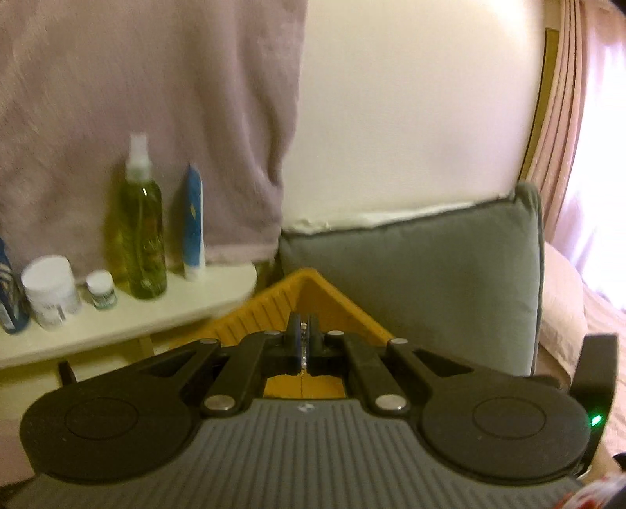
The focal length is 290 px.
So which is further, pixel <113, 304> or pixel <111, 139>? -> pixel <113, 304>
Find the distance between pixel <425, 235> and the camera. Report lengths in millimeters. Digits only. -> 334
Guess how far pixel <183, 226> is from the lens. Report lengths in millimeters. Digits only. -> 320
